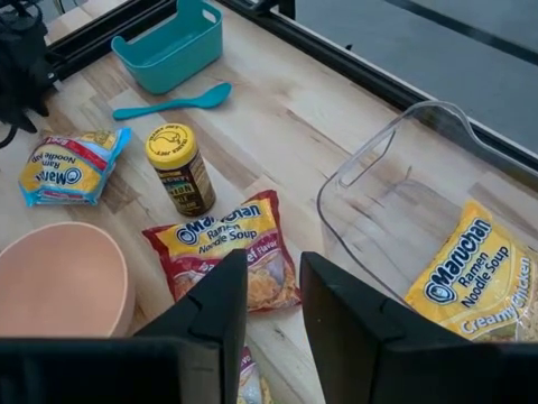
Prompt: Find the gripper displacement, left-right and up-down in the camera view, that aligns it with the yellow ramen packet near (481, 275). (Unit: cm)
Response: 18.4 cm right and 10.1 cm down in the gripper's frame.

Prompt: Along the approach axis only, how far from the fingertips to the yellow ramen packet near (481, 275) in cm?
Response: Looks like 15.7 cm.

